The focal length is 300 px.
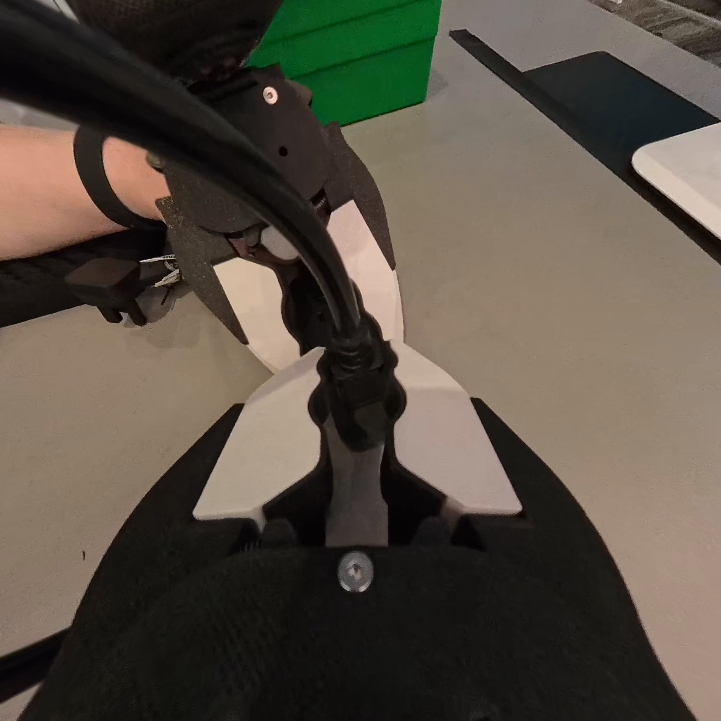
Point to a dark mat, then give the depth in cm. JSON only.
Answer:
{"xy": [604, 97], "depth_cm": 29.4}

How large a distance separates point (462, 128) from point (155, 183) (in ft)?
0.910

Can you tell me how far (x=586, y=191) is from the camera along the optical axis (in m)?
0.241

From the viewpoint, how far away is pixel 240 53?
0.083 metres

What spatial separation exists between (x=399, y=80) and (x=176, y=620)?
0.407 m

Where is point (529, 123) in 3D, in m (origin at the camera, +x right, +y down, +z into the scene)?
(0.161, -0.226, 0.289)

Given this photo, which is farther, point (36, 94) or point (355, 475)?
point (355, 475)

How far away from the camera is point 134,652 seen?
0.042 meters

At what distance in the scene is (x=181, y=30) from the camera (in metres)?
0.062

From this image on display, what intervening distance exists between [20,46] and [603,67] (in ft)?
1.620

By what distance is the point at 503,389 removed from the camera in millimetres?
177

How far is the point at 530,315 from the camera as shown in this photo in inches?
7.74

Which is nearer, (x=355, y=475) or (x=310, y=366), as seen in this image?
(x=310, y=366)

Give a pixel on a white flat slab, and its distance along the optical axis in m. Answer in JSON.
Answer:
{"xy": [687, 175], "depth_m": 0.231}

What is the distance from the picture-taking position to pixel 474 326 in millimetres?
198

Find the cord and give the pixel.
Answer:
(195,148)

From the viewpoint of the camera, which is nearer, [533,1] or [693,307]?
[693,307]

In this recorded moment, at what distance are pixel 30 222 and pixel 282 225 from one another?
0.268 meters

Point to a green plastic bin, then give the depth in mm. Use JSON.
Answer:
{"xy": [359, 58], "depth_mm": 271}

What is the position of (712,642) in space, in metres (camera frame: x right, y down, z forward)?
(0.141, 0.113, 0.121)

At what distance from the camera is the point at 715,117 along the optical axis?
0.264m
